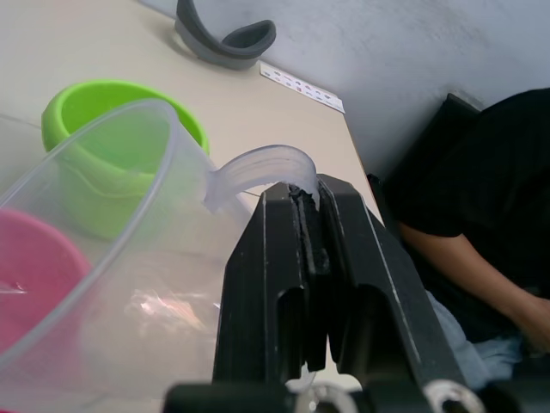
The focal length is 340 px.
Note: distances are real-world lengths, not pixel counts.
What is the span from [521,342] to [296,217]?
0.957 meters

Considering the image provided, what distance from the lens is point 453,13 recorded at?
2.247 ft

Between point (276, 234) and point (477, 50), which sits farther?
point (477, 50)

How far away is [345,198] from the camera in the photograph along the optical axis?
0.071m

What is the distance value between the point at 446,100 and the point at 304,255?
2.780 feet

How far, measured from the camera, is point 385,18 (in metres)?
0.691

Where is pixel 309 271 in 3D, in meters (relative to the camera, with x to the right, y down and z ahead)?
(0.006, 0.012, 0.061)

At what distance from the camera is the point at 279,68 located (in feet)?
2.380

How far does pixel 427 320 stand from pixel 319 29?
0.737m

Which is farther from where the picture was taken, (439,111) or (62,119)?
(439,111)

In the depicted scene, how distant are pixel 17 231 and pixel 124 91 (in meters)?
0.142

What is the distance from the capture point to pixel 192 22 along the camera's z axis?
51.1cm

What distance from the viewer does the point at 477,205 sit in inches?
25.87

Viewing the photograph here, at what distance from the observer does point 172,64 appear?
1.708ft

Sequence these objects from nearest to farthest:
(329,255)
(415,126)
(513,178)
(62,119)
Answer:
(329,255), (62,119), (513,178), (415,126)

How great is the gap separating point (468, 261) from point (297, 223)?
72.9cm

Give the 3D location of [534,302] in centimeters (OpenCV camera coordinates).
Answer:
(52.4, 19.9, 67.0)

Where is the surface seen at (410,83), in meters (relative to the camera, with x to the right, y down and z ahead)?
(0.320, -0.283, 0.791)

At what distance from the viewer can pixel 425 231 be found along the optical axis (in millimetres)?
700

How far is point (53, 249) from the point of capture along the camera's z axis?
0.175m

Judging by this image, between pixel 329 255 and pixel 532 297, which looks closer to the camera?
pixel 329 255

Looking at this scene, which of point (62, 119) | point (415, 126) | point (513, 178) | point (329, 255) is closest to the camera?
point (329, 255)

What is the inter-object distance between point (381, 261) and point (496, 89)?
0.947 meters
